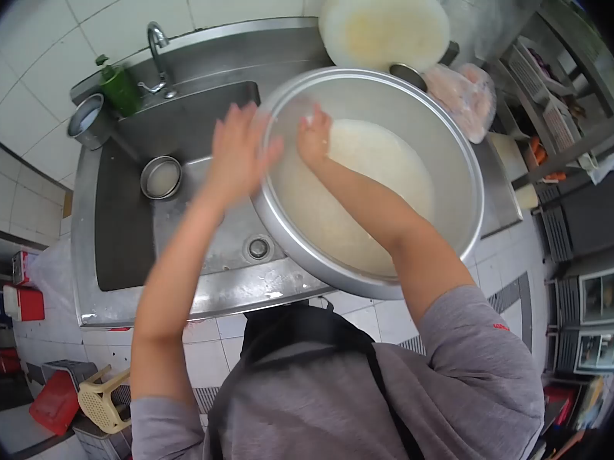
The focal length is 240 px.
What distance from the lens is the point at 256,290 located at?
0.45 m

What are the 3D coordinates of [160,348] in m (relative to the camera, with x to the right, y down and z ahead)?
(-0.164, 0.134, 0.203)

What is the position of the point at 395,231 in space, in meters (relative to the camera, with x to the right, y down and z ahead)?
(0.107, 0.002, 0.271)

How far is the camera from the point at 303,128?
42.1 cm

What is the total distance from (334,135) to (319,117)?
0.362ft

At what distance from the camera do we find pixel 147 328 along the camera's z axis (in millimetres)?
207

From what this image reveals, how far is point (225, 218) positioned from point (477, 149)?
901 millimetres

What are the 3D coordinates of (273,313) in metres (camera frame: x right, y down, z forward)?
(-0.062, 0.160, 0.429)

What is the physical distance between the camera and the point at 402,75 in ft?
1.69

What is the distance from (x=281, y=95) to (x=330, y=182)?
179 mm

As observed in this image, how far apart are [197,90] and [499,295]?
226.1 cm

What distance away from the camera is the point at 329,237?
46.0cm

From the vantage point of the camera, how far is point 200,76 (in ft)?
1.78

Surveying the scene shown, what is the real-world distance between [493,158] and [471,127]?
164 millimetres

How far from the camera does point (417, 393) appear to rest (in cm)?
13.6

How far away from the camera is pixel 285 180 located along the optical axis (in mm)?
466

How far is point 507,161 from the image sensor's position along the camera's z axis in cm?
65.6
